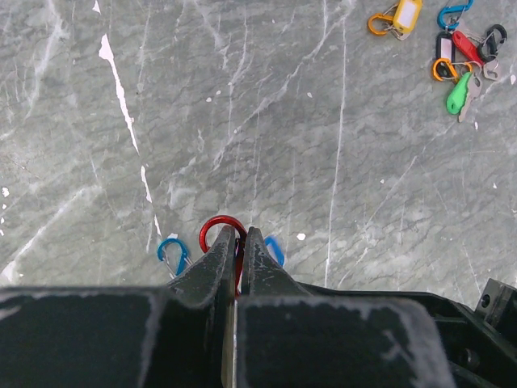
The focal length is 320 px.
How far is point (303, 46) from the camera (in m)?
0.30
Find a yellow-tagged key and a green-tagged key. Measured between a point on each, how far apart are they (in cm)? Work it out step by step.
Yellow-tagged key: at (406, 15), depth: about 30.8 cm
Green-tagged key: at (456, 99), depth: about 32.2 cm
Gap across the image: about 9.7 cm
Depth gap = 32.2 - 30.8 = 1.4 cm
Total distance = sqrt(gap across the image^2 + depth gap^2) = sqrt(9.7^2 + 1.4^2) = 9.8 cm
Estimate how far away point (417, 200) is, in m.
0.31
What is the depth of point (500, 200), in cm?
33.4
